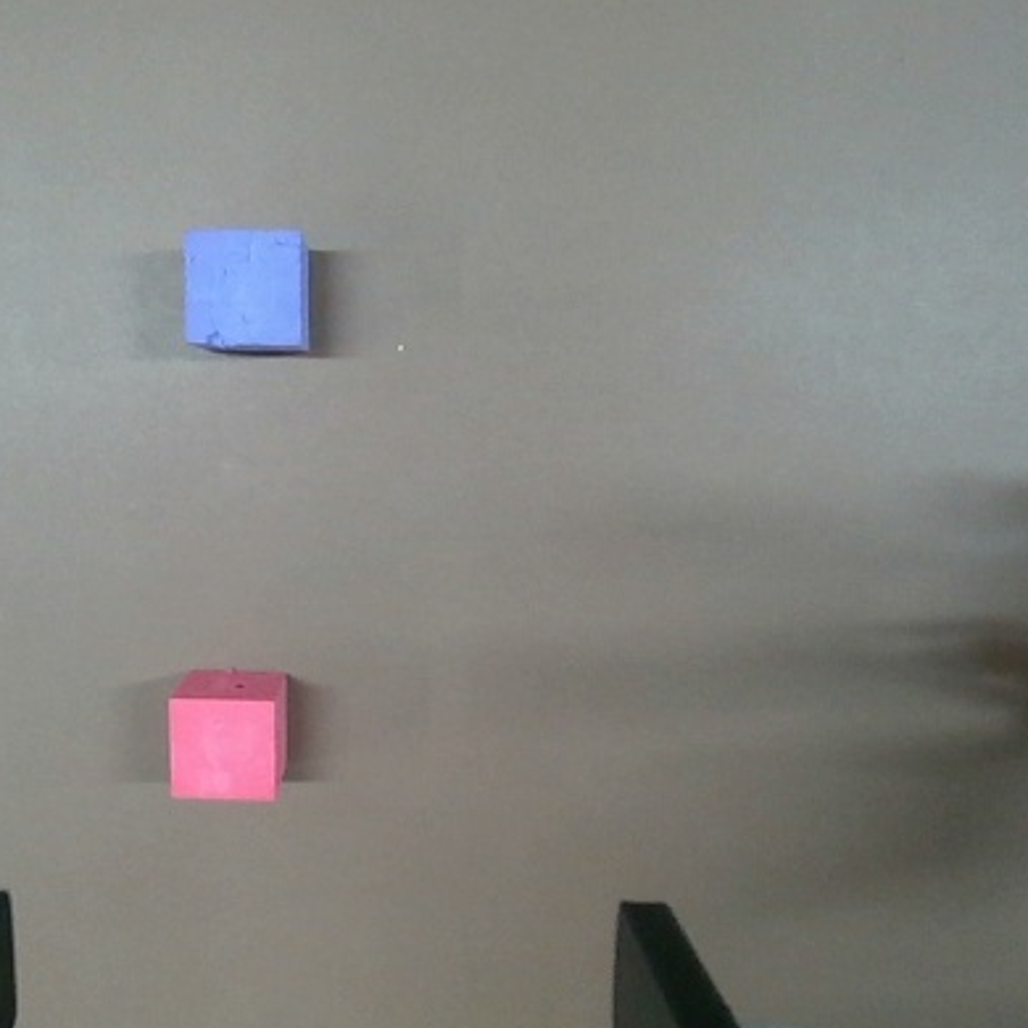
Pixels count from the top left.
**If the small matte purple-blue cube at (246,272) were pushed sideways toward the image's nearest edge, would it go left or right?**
left

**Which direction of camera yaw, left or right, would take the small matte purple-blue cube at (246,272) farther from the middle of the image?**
right

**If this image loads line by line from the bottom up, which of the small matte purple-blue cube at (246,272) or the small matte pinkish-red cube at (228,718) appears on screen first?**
the small matte pinkish-red cube

